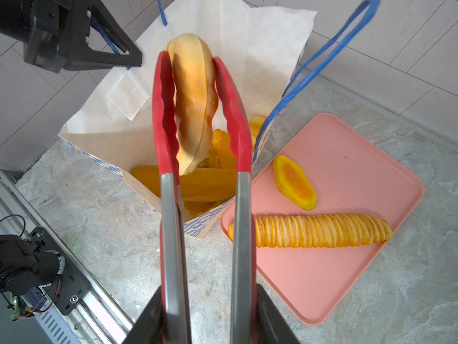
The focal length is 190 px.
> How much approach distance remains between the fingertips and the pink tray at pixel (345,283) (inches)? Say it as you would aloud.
Eight inches
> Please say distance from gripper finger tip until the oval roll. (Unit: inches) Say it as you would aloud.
Fourteen inches
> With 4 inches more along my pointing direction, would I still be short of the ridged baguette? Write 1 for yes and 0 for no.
1
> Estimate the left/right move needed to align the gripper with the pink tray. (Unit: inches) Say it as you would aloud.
Right by ten inches
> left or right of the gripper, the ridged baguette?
Right
